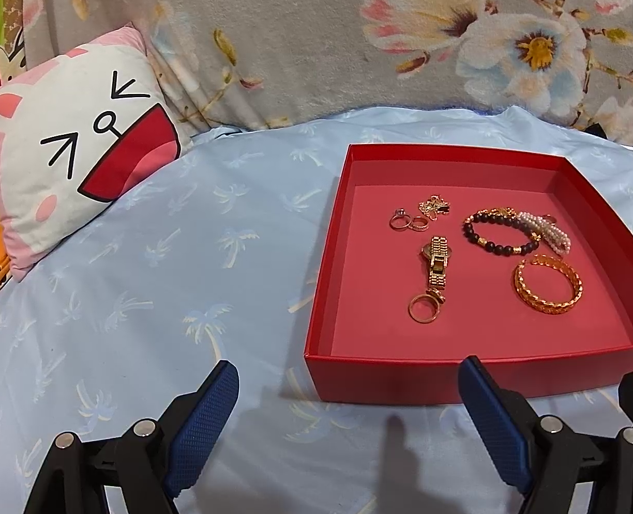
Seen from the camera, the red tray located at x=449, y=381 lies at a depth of 12.8 cm.
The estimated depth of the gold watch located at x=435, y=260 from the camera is 21.7 cm.
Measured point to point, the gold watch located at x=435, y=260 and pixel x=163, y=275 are 23.1 cm apart.
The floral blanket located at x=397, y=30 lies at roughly 35.9 cm from the camera.
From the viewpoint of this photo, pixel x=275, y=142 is 41.9 cm away.
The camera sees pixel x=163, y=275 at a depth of 26.6 cm.
